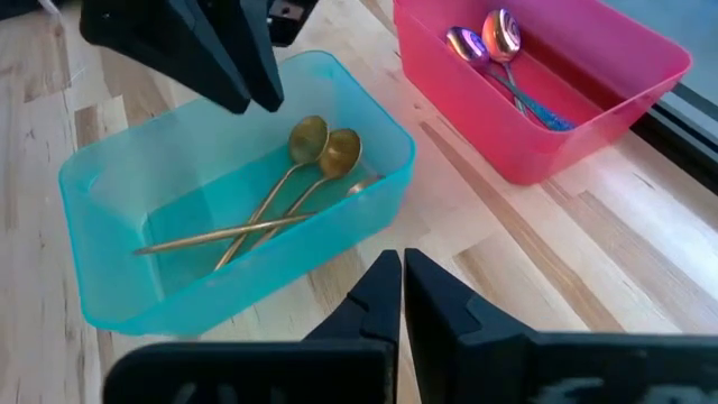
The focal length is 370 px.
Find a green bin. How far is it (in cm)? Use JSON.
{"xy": [101, 303], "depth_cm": 17.7}
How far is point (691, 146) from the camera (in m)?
0.26
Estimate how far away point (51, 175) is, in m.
0.30
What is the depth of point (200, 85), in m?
0.17
